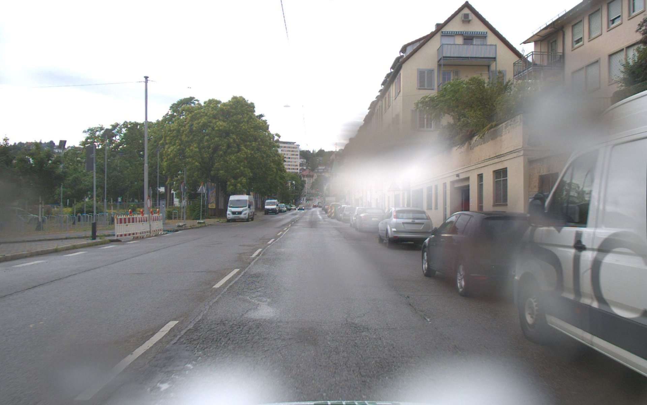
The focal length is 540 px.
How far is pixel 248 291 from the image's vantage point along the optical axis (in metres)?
9.75

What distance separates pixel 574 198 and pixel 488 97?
17833 mm

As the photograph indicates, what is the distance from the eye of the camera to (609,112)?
16.9 feet

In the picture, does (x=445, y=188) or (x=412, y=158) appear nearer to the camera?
(x=445, y=188)

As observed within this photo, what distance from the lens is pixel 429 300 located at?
886 centimetres

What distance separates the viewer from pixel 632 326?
4463 millimetres

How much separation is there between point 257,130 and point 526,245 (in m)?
52.9

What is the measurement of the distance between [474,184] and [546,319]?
65.2 feet

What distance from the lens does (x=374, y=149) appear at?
68.1 metres

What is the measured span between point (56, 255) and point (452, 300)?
519 inches

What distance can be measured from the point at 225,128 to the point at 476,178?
35.0 meters

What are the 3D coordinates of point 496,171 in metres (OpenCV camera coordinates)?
(6.97, -1.10, 22.65)

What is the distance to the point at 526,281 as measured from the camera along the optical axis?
676cm

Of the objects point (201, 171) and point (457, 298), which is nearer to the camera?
point (457, 298)

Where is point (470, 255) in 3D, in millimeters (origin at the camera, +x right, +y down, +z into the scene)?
(2434, 924, 9311)

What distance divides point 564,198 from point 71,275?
10425mm

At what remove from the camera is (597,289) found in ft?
16.5

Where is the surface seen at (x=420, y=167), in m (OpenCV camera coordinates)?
(6.44, -2.12, 38.08)

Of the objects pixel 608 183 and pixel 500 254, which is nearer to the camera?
pixel 608 183

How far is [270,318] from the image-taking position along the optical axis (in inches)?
294

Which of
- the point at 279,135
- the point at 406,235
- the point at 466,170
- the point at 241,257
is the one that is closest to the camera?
the point at 241,257

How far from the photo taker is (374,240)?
23415 mm

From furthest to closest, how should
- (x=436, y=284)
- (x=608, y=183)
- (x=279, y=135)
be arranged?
1. (x=279, y=135)
2. (x=436, y=284)
3. (x=608, y=183)
